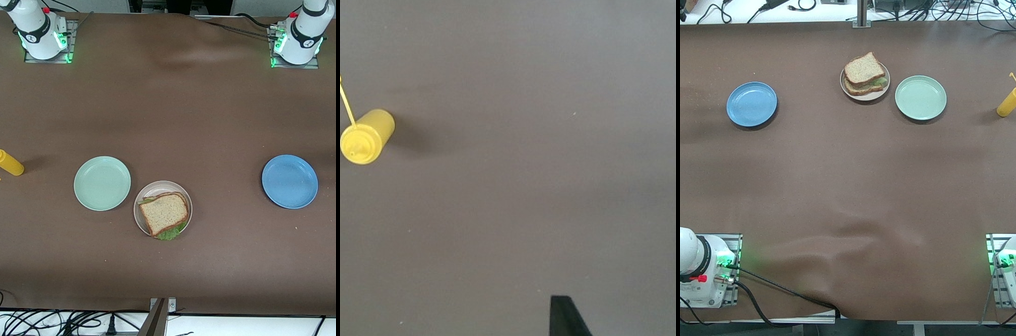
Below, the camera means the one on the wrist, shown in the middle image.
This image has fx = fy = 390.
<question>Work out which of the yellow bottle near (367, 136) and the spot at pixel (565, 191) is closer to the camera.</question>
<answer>the yellow bottle near (367, 136)</answer>
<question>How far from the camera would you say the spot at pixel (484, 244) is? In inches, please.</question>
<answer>25.4 in</answer>
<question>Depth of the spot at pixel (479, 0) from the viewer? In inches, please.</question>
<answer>21.5 in</answer>
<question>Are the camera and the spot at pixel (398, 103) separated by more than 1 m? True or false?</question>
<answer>false</answer>
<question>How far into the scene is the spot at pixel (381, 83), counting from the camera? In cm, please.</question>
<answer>55.3 cm</answer>
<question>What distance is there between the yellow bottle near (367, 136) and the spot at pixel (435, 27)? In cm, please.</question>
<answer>21.2 cm</answer>
